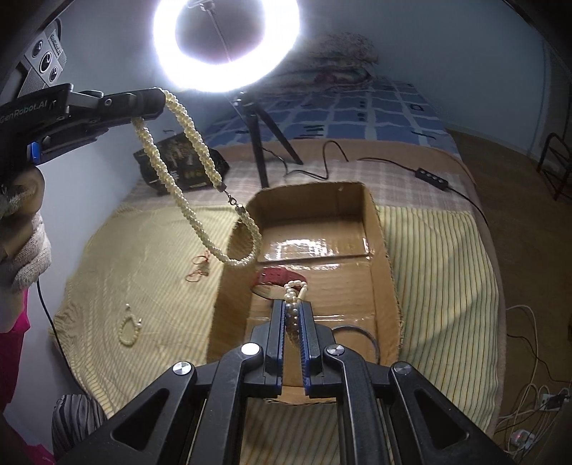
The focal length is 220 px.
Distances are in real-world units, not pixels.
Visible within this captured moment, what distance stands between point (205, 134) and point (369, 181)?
2.596 feet

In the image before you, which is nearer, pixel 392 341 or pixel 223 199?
pixel 392 341

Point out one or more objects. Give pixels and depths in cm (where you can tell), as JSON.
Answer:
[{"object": "necklace", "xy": [200, 150]}, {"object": "open cardboard box", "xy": [371, 214], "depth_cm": 26.3}, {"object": "small pearl bracelet", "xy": [131, 327]}, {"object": "striped yellow cloth", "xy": [150, 271], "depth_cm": 36.5}, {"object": "red strap", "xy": [279, 277], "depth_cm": 22.6}, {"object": "dark ring", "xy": [361, 334]}]

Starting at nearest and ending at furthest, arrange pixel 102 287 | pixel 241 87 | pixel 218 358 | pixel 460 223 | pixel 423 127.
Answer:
pixel 218 358 → pixel 460 223 → pixel 241 87 → pixel 102 287 → pixel 423 127

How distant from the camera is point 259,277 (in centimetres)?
23.5

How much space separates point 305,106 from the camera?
2.545 ft

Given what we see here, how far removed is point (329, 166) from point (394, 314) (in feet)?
1.125

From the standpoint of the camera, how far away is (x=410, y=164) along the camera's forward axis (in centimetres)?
39.2

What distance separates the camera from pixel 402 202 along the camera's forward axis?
334mm

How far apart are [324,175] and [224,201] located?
0.688 ft

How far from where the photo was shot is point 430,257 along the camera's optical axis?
0.255 meters

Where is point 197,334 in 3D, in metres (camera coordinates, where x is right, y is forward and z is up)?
(-0.124, 0.270, -0.118)

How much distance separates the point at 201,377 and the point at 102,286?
0.509 metres

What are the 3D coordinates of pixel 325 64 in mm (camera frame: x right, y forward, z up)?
(177, 752, 865)

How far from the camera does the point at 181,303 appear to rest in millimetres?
305

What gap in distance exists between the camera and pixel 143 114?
0.324 feet

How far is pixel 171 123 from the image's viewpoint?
0.715 metres

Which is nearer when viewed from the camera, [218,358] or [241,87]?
[218,358]
